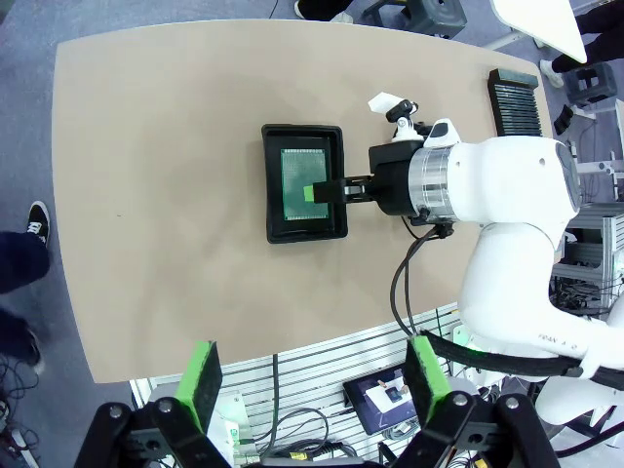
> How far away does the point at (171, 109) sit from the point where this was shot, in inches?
approximately 19.9 in
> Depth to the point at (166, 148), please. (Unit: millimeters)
approximately 510 mm
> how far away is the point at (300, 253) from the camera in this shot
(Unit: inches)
approximately 23.5 in
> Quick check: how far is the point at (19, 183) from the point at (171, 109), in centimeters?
approximately 115.1 cm
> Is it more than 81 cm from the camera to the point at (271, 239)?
no
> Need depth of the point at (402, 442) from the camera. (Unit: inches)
approximately 34.0 in
